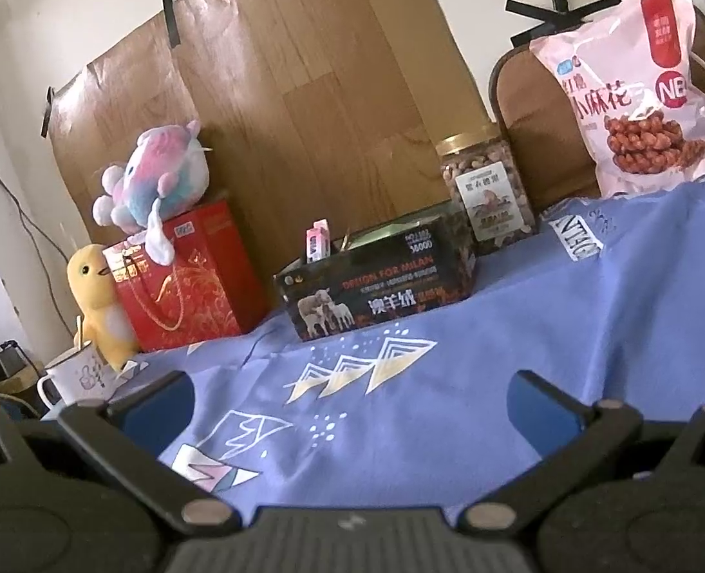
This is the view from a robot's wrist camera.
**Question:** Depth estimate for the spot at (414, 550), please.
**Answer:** approximately 2.0in

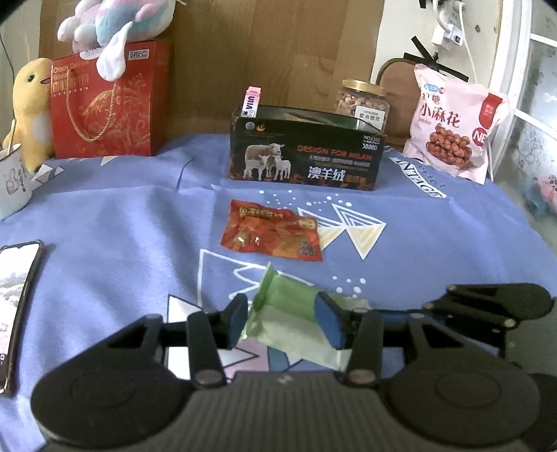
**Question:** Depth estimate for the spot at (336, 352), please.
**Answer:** approximately 6.1in

